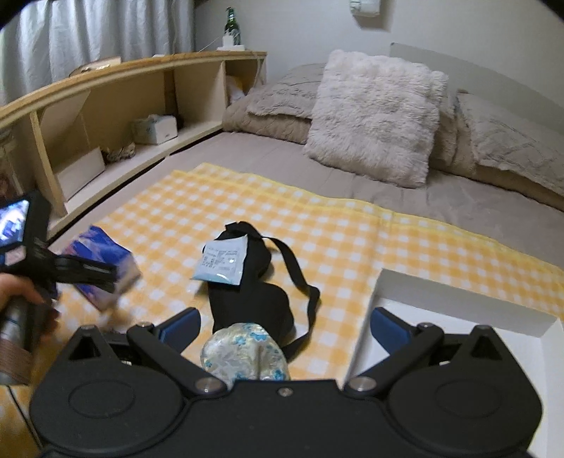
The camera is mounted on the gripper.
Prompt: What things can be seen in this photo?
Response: There is a bed with pillows, a checked cloth, a black strapped item, a pale blue packet, a patterned bundle, a blue and white package, a white open box, a wooden shelf, a bottle, a curtain and black robot grippers.

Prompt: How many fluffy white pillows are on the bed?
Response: There is one fluffy white pillow.

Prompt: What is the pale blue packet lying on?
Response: The pale blue packet is lying on the black item with a strap.

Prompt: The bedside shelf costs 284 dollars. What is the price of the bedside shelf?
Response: 284 dollars

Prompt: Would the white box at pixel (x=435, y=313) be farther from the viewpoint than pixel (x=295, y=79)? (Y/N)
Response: N

